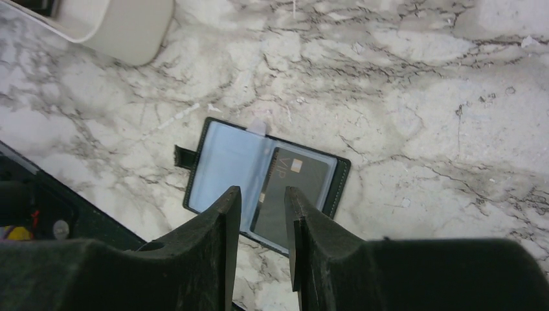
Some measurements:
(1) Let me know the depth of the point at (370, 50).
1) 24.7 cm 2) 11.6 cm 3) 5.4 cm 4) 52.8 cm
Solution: 1) 24.7 cm
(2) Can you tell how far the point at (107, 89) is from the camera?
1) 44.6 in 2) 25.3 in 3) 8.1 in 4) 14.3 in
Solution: 4) 14.3 in
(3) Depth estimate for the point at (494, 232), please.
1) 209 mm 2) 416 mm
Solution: 1) 209 mm
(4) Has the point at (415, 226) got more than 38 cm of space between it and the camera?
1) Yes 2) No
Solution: 2) No
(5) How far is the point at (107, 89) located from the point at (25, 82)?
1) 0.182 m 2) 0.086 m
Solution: 1) 0.182 m
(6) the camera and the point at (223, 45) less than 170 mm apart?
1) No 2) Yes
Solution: 1) No
